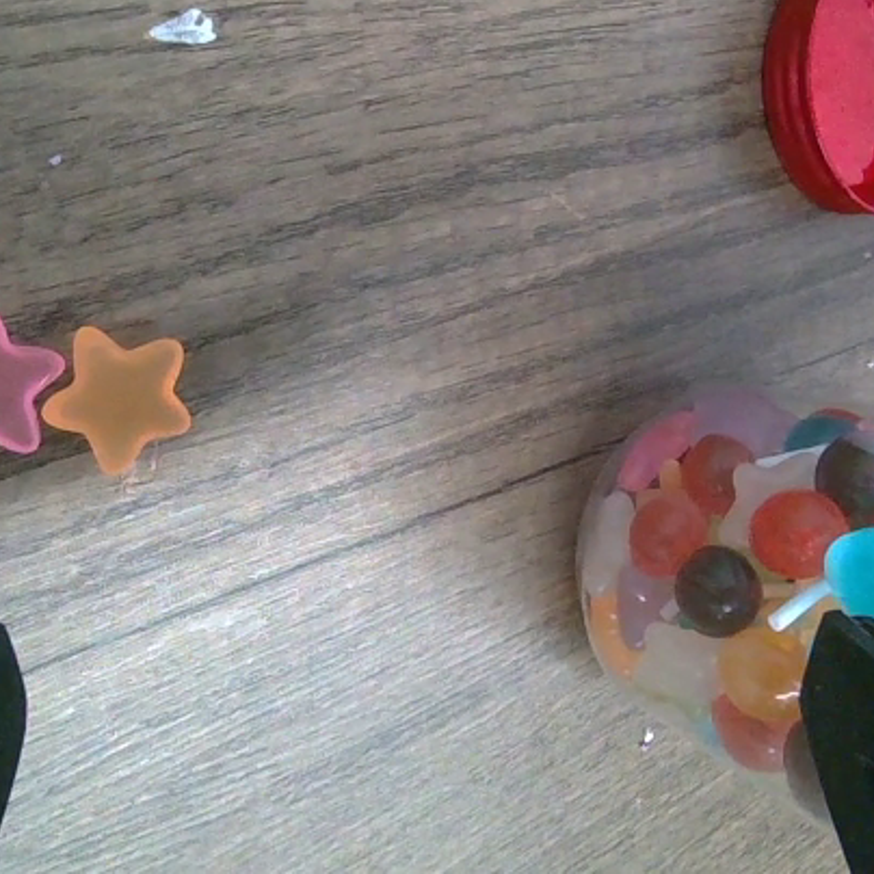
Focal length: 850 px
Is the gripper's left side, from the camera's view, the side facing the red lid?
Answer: no
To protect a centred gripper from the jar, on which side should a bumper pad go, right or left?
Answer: right
